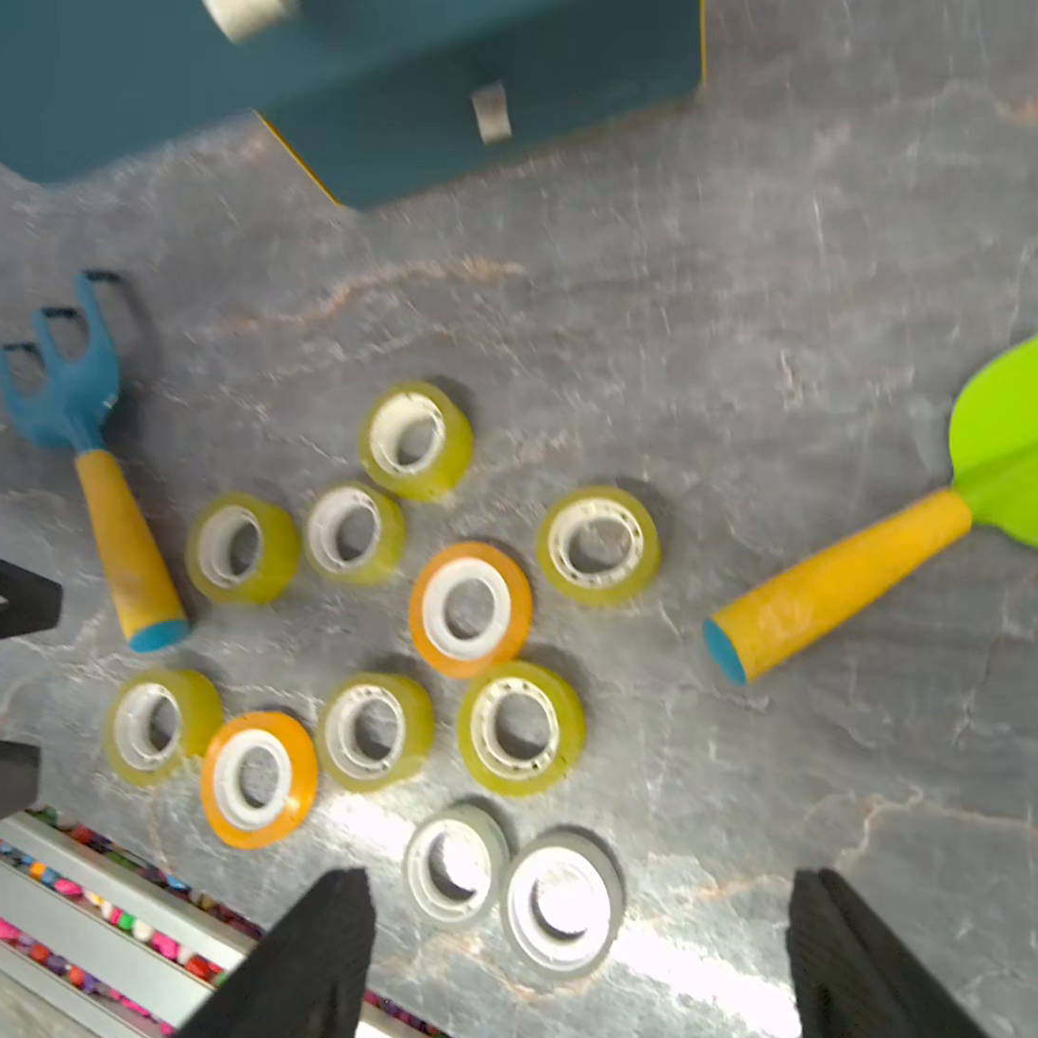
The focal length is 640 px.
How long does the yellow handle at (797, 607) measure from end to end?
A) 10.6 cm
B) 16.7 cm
A)
